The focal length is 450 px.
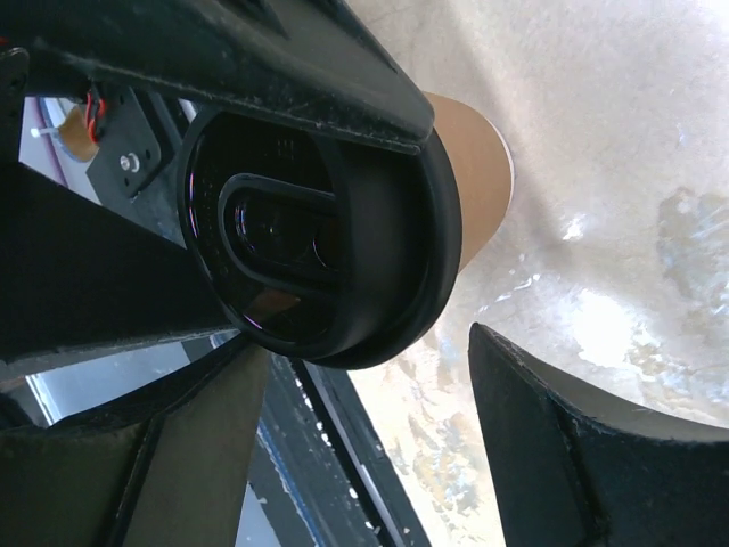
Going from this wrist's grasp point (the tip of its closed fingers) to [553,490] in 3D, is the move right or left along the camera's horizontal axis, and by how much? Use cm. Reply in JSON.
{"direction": "right", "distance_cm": 3.4}

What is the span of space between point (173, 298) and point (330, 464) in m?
0.205

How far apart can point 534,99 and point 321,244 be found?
107 millimetres

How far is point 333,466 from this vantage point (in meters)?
0.296

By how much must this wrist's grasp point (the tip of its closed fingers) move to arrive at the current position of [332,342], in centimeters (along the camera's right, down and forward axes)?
(-0.9, -0.3, -4.1)

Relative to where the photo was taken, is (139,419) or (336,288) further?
(336,288)

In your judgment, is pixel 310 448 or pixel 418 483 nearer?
pixel 418 483

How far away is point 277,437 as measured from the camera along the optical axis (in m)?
0.321

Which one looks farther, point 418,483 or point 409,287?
point 418,483

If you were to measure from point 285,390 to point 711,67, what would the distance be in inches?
10.65

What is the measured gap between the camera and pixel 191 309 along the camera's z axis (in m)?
0.132

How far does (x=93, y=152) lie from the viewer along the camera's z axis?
0.349m

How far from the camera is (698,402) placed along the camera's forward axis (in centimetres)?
16.3

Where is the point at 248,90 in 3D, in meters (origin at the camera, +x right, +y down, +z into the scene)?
(-0.017, -0.026, 0.061)

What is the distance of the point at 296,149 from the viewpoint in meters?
0.102

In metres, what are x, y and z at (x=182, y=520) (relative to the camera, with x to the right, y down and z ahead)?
(-0.035, 0.044, 0.081)

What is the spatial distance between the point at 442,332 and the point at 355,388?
0.075m

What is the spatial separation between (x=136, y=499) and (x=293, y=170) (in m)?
0.073

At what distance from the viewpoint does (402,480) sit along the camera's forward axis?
26.8 centimetres

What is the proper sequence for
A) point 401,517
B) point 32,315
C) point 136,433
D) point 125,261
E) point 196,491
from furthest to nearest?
point 401,517
point 125,261
point 32,315
point 196,491
point 136,433

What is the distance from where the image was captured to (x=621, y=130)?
0.497 feet

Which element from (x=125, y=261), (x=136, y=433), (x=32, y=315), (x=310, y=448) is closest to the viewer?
(x=136, y=433)

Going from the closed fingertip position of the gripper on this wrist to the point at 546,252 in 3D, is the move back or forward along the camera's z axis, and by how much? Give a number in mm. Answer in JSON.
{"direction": "forward", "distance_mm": 29}

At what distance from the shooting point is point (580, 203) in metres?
0.166

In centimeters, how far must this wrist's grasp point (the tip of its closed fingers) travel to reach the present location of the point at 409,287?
4.9

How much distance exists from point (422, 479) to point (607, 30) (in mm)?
232

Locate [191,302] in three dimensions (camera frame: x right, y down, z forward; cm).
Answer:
(-5.4, 0.7, 13.3)
